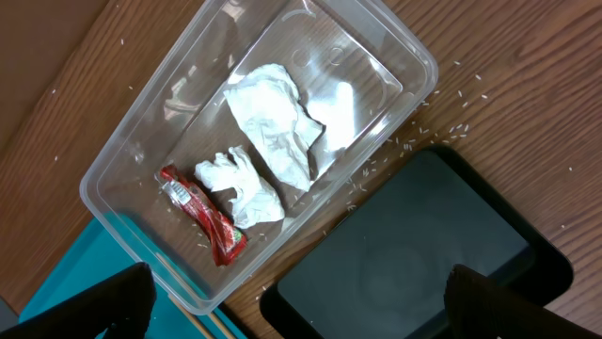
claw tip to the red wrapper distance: 0.30 metres
